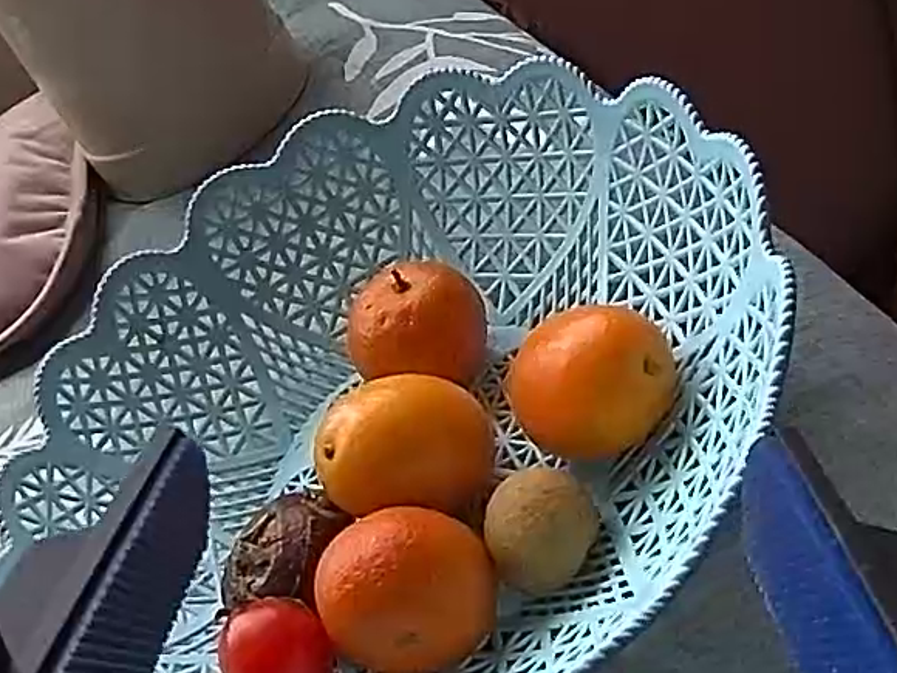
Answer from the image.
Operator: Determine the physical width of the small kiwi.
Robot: 2.5 cm
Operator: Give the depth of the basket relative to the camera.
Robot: 26.5 cm
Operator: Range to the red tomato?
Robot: 18.5 cm
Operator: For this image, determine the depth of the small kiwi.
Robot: 19.8 cm
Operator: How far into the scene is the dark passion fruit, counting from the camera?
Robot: 21.4 cm
